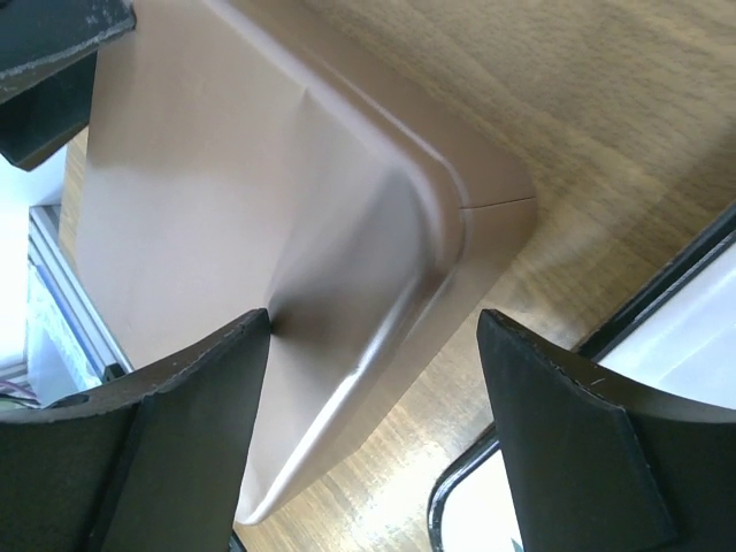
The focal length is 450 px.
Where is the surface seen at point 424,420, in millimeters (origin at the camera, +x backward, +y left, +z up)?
(-198, -23, -62)

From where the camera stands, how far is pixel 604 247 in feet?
0.47

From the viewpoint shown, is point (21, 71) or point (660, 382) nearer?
point (660, 382)

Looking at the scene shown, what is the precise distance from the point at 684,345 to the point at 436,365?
9.1 centimetres

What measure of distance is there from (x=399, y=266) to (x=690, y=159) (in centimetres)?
9.1

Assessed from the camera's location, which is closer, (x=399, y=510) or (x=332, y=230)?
(x=332, y=230)

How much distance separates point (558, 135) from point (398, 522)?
0.19 metres

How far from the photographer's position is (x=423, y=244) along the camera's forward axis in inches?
4.04

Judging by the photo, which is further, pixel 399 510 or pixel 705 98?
pixel 399 510

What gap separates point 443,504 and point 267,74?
0.17 meters

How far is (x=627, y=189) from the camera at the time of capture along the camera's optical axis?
0.447ft

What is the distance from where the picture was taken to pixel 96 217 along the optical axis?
22.0 centimetres

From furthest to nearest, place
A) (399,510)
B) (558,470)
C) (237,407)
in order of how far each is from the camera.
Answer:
1. (399,510)
2. (237,407)
3. (558,470)

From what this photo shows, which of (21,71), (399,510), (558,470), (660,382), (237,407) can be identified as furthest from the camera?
(399,510)

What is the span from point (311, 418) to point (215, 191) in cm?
8.2

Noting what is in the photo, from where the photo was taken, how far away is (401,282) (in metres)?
0.11

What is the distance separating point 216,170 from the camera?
0.494ft

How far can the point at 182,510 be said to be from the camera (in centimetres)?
8.0

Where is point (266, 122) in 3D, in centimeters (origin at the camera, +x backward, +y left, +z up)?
(-13.1, 3.1, 4.6)

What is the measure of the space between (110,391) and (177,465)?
17mm

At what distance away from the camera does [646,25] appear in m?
0.13

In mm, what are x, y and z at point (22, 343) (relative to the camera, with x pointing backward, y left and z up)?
(-568, 448, -82)

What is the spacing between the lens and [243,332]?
112 mm
